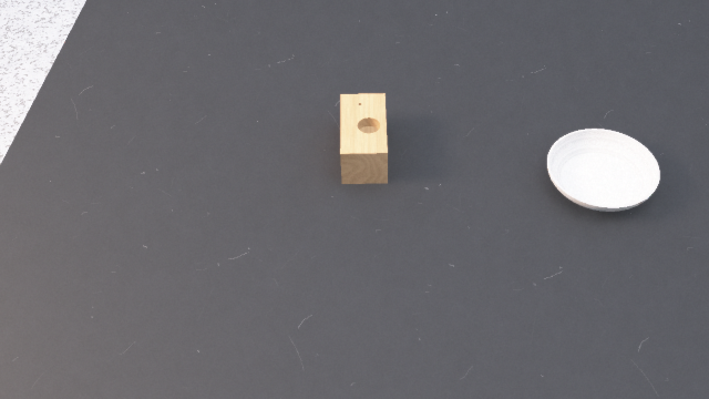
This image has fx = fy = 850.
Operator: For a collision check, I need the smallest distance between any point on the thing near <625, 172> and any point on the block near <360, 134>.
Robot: 17.7 centimetres
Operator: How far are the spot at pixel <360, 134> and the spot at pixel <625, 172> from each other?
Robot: 30.3 centimetres
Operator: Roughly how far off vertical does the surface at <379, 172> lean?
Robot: 0°
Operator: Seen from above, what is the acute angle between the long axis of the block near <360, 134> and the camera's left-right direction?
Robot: 90°
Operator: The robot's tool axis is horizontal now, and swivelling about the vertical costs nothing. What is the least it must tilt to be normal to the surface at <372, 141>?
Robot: 90°
